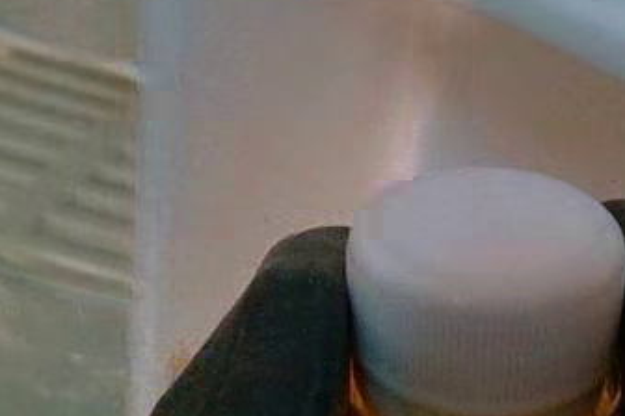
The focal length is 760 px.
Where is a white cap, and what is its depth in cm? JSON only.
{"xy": [488, 275], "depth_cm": 6.8}
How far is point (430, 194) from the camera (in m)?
0.08
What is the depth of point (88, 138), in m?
0.58
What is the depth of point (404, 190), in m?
0.08
